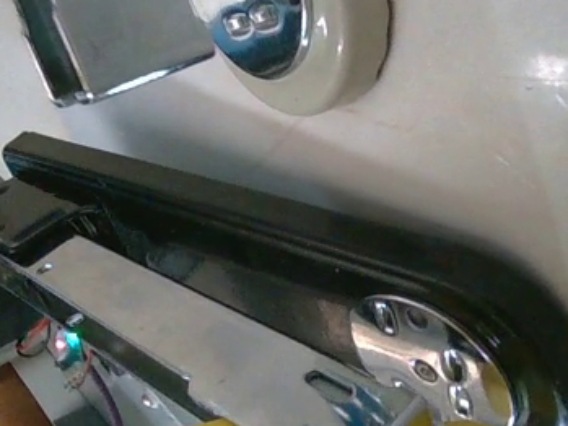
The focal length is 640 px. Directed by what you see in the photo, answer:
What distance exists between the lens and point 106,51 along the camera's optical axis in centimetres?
7.2

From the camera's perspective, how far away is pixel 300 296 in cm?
11.1

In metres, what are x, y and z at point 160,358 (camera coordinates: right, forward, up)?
(-0.021, 0.112, -0.025)

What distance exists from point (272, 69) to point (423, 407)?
0.053 meters

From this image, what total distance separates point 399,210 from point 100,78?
4.9 cm

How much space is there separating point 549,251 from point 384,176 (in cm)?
2.9

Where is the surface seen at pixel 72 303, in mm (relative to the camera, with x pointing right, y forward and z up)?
(-43, 135, -18)

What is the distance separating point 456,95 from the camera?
78 mm

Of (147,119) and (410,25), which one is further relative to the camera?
(147,119)

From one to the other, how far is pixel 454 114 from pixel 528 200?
1.4cm

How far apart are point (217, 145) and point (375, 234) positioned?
5.5cm

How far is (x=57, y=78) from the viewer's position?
0.077 meters

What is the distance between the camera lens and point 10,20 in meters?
0.224

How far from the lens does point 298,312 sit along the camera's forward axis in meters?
0.114

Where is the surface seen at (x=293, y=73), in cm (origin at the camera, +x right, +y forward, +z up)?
(0.2, 9.0, 2.0)

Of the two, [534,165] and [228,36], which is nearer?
[534,165]

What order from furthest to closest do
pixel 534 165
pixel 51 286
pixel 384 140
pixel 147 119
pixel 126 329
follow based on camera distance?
pixel 147 119, pixel 51 286, pixel 126 329, pixel 384 140, pixel 534 165

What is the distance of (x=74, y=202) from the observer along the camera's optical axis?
6.78 inches

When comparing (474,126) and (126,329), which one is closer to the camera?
(474,126)

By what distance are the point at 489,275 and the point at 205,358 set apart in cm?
5.0

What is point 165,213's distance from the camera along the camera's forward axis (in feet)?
0.437

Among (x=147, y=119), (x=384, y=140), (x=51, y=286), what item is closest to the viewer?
(x=384, y=140)

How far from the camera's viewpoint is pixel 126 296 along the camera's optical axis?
129mm
